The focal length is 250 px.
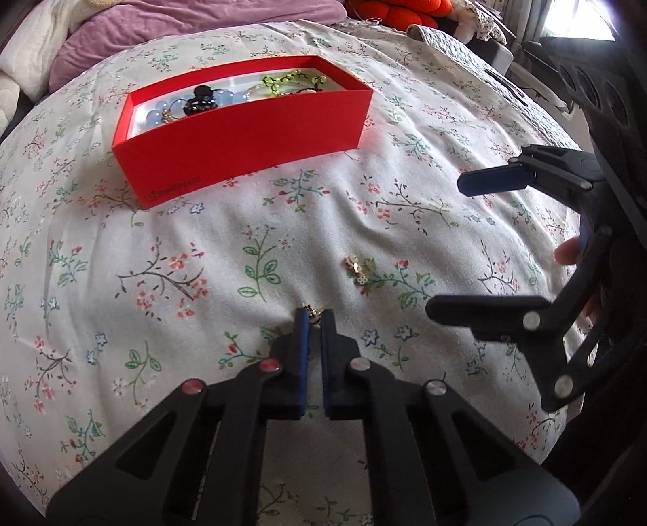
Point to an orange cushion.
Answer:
[394,11]

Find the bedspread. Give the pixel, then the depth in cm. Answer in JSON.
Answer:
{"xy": [120, 251], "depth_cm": 11.9}

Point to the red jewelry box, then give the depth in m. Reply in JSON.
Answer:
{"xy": [242, 138], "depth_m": 0.141}

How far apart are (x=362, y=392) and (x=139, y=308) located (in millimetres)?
115

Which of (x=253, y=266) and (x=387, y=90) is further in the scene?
(x=387, y=90)

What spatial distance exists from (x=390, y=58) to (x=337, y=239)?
17.07 inches

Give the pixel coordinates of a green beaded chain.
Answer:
(289,78)

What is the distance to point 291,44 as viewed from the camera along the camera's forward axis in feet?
0.959

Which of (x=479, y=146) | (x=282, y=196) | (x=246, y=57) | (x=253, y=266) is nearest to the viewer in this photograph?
(x=253, y=266)

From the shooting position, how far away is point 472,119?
266 millimetres

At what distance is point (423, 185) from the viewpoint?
0.182 m

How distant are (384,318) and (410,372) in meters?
0.032

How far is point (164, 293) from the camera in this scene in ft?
0.370

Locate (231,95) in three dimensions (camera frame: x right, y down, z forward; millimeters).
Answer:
(-61, -118, 150)

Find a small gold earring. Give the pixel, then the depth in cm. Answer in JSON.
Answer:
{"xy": [313, 311], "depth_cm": 12.4}

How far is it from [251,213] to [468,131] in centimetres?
28.6

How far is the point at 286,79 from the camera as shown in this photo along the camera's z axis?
17.7 centimetres

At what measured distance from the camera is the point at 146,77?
212 millimetres

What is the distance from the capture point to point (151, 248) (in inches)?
4.89

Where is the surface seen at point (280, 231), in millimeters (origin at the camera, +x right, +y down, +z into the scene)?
(-19, -14, 141)

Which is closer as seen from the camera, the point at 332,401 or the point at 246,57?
the point at 332,401

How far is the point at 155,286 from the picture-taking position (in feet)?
0.370

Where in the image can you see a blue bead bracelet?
(227, 98)
